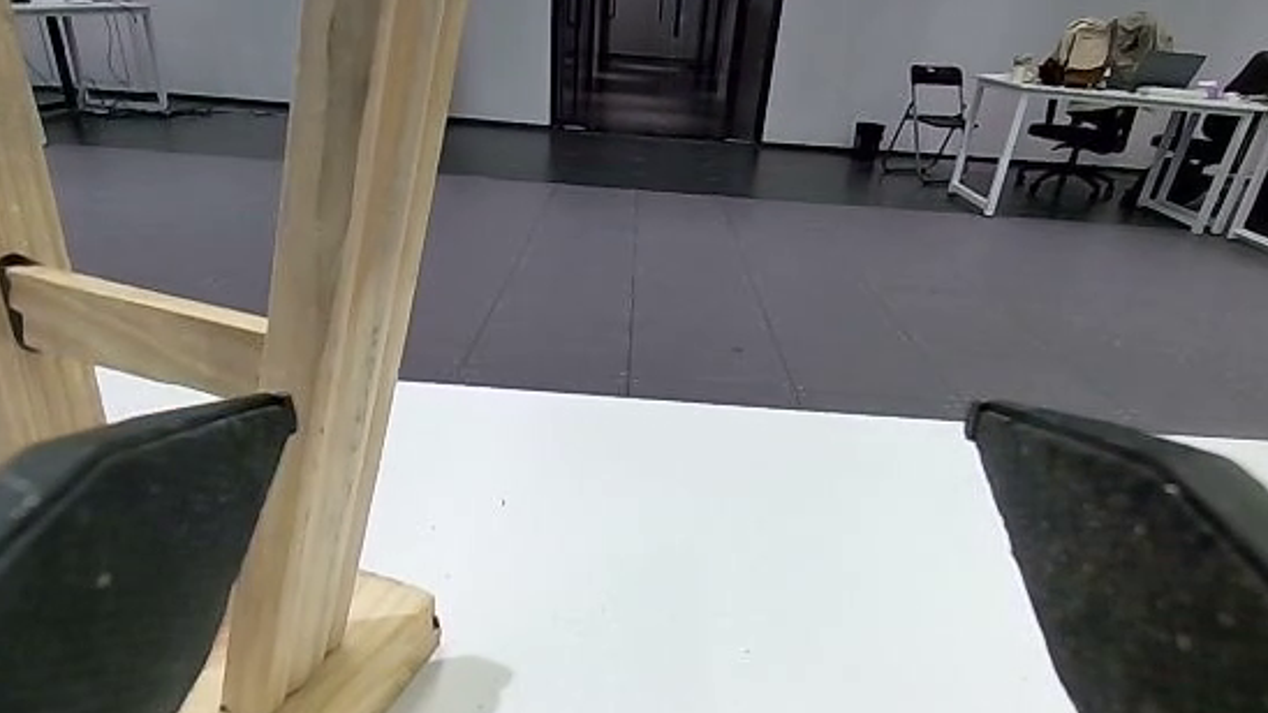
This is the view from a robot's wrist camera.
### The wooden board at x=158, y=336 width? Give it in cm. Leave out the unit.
2.6

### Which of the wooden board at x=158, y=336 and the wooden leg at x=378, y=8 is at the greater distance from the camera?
wooden board

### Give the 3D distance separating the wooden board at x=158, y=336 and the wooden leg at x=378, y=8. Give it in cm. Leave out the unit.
12.1

